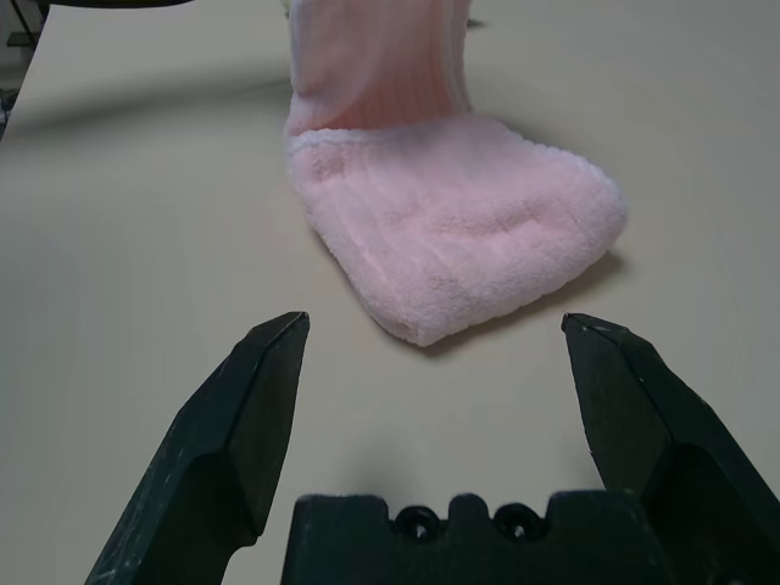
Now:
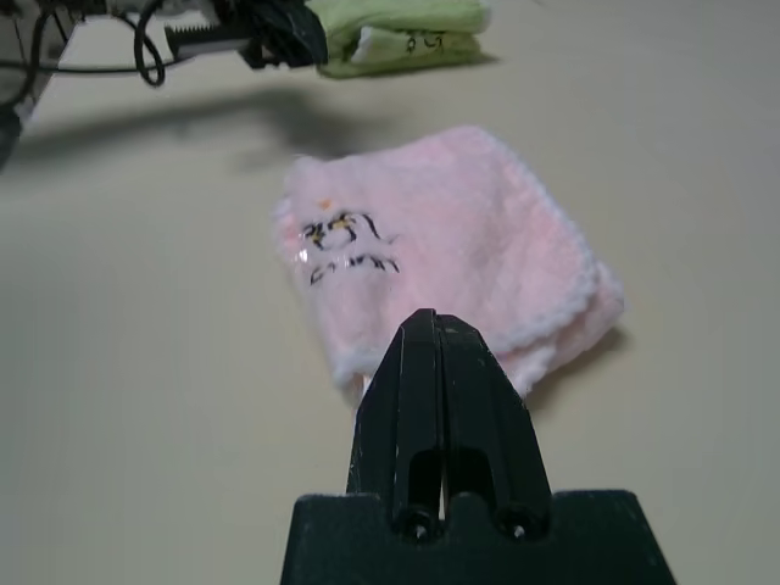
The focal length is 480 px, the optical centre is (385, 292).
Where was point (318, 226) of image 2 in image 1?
moved
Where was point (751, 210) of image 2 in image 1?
[734, 152]
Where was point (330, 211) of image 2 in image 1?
moved
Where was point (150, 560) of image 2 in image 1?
hidden
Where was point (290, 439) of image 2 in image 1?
[322, 378]
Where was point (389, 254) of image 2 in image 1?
moved
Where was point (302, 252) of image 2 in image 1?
moved
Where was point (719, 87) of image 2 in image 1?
[695, 38]
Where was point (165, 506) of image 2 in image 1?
hidden
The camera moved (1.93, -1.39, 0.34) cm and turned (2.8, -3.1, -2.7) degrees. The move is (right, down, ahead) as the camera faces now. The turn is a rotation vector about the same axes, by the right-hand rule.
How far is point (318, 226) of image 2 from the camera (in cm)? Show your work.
In image 1: it moved, so can't triangulate
Depth by eye: about 22.2 cm
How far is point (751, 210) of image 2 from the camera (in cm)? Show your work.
In image 1: (734, 152)
Lens distortion: small
Corrected for the turn = (734, 152) rotated by (-2.8, 3.1, 2.7) degrees = (777, 189)
Disparity in x = 777 - 751 = 26 px
Pixels from centre = 777 - 385 = 392 px
Depth = (focal length * move right - pixels from centre * move ahead) / disparity = (480 * 1.93 - 392 * 0.34) / 26 = (926.4 - 133.28) / 26 = 793.12 / 26 = 30.5 cm
